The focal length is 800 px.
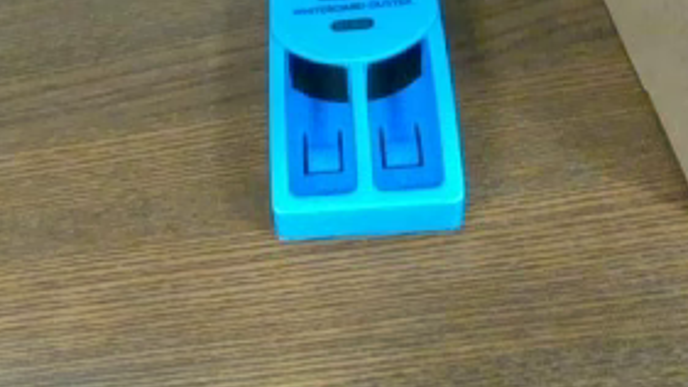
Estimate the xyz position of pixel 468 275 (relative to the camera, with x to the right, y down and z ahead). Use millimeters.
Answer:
(33, 23, 227)

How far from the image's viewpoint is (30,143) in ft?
0.84

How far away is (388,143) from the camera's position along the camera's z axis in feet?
0.78

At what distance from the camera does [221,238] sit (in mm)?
235

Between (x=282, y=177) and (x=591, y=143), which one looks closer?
(x=282, y=177)

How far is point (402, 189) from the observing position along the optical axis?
22.1cm

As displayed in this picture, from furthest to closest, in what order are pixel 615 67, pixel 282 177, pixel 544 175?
pixel 615 67
pixel 544 175
pixel 282 177

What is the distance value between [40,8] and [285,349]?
169 mm

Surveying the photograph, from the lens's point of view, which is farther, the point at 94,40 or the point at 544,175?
the point at 94,40

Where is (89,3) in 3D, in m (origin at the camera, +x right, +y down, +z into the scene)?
(-0.096, -0.072, 0.293)

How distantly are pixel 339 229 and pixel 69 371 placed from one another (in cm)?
8.6

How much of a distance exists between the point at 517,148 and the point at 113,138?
5.00 inches

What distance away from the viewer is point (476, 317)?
0.722 ft

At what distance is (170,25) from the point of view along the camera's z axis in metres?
0.28

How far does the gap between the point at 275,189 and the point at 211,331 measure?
43 millimetres

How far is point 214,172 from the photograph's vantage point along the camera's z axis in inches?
9.77

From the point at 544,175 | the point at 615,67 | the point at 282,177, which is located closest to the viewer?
the point at 282,177

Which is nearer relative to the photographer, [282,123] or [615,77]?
[282,123]

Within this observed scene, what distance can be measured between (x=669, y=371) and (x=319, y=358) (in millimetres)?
87

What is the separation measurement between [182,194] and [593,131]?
125mm

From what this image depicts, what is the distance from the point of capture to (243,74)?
271 mm

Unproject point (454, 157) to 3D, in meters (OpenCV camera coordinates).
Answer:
(0.028, -0.009, 0.224)

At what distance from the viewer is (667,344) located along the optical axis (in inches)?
8.47
